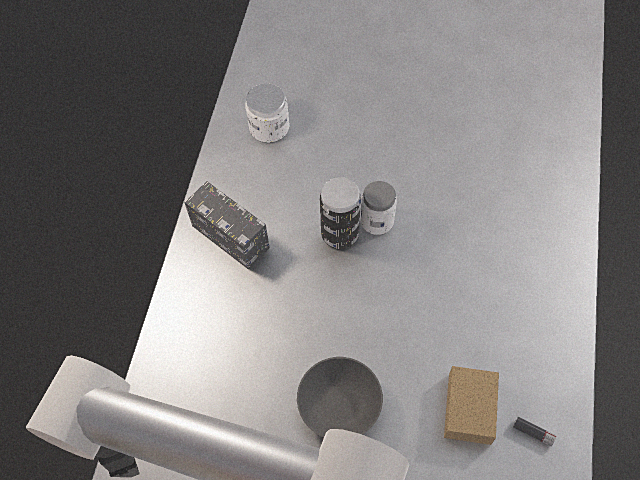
Work out how far the battery located at column 534, row 431 is from the camera's viewpoint. [metres] Answer in a sentence. -> I'd say 1.31 meters.
How far into the scene is the bowl located at column 339, row 396, counting from the camera (metres)? Tell me briefly. -> Close to 1.36 meters.
Now find how far the jar located at column 340, row 212 is from the battery located at column 534, row 431. [metres] Tell me briefly. -> Around 0.50 meters, point to point.
